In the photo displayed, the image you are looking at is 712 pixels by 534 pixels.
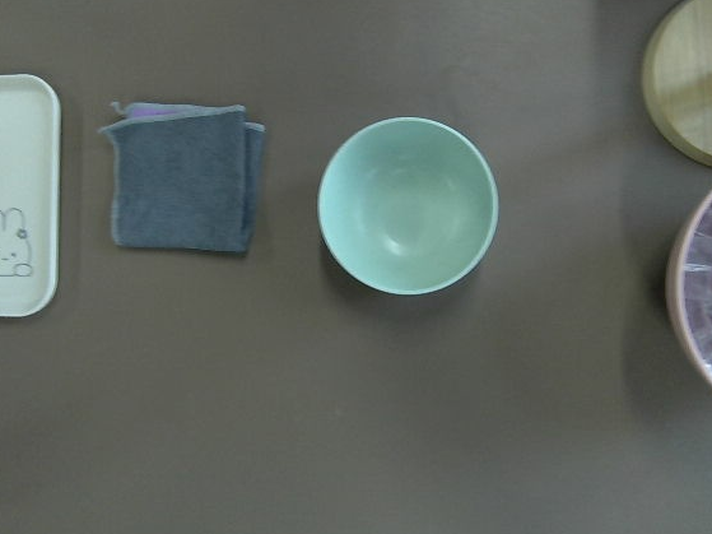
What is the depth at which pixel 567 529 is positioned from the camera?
1.549 feet

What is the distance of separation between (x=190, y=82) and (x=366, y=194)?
19.4 cm

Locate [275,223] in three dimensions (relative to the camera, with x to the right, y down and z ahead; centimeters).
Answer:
(-7.0, -3.8, 51.3)

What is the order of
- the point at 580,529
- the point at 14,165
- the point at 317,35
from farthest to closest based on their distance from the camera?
1. the point at 14,165
2. the point at 317,35
3. the point at 580,529

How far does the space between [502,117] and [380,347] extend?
0.217 meters

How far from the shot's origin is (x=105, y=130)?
0.520 m

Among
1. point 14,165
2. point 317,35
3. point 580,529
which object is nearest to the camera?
point 580,529

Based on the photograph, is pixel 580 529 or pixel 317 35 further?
pixel 317 35

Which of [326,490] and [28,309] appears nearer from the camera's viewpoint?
[326,490]

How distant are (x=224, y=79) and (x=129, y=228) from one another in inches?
6.18

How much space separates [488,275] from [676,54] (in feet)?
0.752

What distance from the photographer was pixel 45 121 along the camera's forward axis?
1.782ft

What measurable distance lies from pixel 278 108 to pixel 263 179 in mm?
63

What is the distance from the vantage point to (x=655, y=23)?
0.473 m

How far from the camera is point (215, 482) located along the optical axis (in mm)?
512

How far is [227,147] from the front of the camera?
0.511 metres

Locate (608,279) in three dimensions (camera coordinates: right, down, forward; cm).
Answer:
(20.3, 1.0, 47.3)

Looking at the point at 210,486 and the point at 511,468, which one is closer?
the point at 511,468

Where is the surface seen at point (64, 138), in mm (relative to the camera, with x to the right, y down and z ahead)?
(-269, -119, 542)

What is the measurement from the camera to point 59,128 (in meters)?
0.540

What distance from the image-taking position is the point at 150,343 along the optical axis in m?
0.524

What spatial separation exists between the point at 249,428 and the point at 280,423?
0.029 m

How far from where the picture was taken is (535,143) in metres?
0.484
